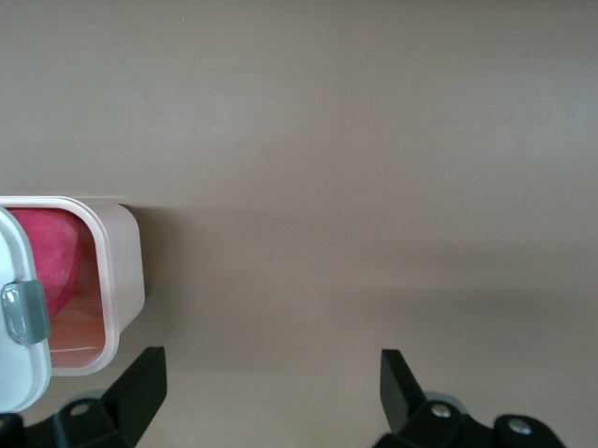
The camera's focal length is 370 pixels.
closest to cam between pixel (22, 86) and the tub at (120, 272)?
the tub at (120, 272)
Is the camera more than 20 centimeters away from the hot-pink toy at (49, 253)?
yes
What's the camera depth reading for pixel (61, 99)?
56.0 centimeters
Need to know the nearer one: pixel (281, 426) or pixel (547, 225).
pixel (547, 225)
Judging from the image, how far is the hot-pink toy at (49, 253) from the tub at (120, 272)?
8.4 centimeters
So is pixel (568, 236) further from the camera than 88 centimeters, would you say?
no
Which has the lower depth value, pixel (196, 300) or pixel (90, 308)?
pixel (90, 308)
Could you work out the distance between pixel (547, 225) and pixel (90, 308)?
67.8 centimeters
